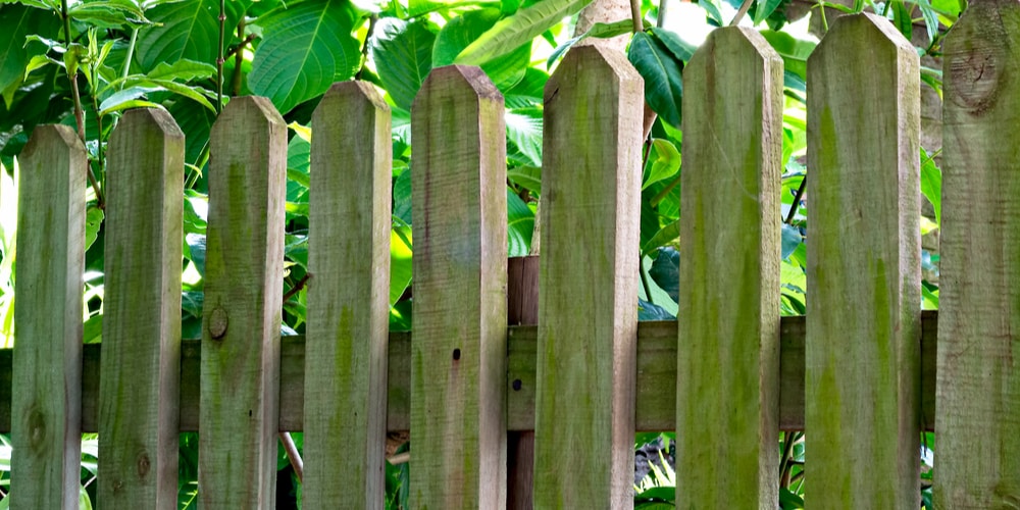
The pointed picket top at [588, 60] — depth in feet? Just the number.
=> 5.1
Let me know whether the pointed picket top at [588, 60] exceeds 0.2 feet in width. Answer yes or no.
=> yes
